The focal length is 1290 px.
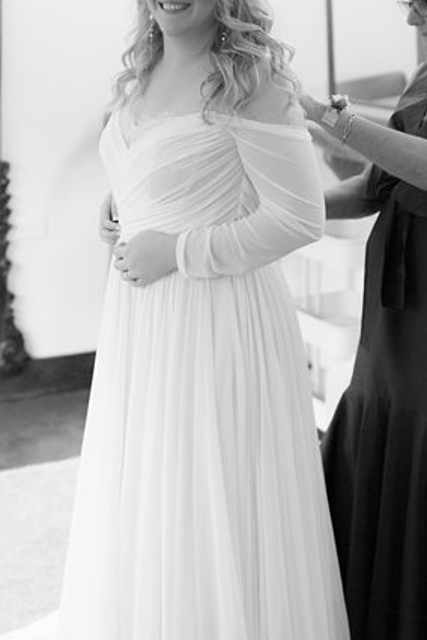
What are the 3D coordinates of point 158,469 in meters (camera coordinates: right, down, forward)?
(-0.09, 0.25, 2.19)

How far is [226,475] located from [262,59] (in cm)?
69

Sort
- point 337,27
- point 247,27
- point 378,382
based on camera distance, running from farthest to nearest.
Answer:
point 337,27 → point 378,382 → point 247,27

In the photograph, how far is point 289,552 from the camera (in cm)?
226

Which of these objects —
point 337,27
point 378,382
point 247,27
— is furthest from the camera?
point 337,27

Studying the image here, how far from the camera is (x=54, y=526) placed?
3.58 meters

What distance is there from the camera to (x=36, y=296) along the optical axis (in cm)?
468

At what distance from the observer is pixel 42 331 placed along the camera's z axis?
15.5ft

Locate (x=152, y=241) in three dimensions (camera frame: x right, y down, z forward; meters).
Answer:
(-0.10, -0.13, 2.15)

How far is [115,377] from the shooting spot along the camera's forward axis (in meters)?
2.26

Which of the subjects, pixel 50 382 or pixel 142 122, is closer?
pixel 142 122

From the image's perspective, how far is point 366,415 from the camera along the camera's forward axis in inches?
102

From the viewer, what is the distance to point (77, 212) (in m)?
4.71

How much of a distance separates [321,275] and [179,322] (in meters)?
1.93

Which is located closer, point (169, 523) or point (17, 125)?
point (169, 523)

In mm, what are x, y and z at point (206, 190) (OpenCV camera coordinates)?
(-11, -218, 2153)

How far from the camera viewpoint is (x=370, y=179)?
2535 millimetres

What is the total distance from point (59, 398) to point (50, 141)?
0.93 m

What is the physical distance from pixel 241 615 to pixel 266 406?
0.34 meters

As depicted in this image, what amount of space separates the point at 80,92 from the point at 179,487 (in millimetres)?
2705

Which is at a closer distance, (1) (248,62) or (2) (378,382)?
(1) (248,62)

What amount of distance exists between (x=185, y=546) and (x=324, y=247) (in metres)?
1.90

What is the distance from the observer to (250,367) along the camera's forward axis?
7.20 ft
